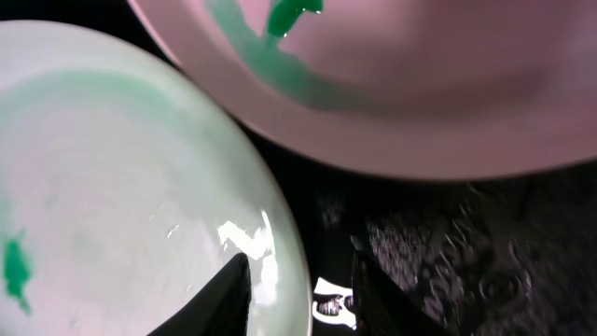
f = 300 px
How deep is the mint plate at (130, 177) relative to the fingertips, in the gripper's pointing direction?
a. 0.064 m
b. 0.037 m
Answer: b
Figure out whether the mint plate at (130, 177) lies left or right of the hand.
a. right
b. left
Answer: b
